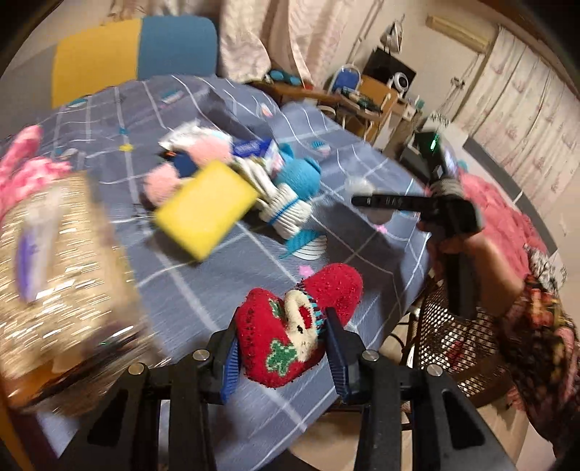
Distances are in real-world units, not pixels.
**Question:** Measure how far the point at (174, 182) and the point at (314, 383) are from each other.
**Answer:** about 10.7 in

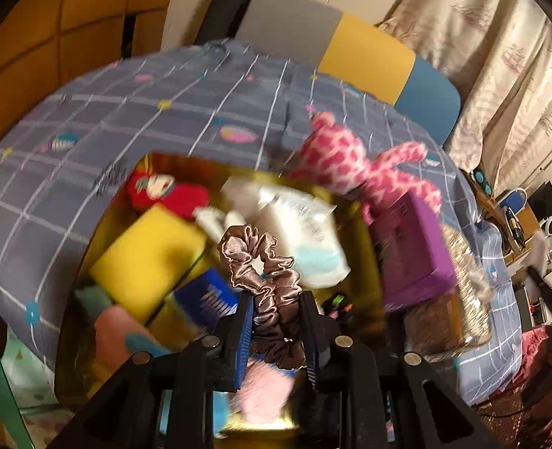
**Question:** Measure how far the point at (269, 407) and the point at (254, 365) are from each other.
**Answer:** about 1.5 in

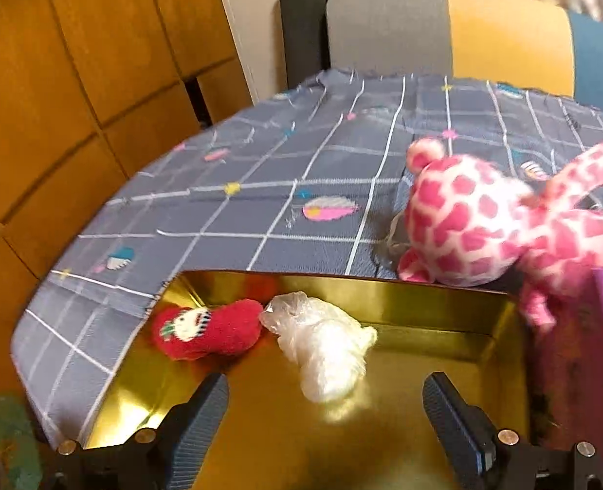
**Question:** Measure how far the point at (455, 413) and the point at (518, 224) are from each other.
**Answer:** about 5.7 in

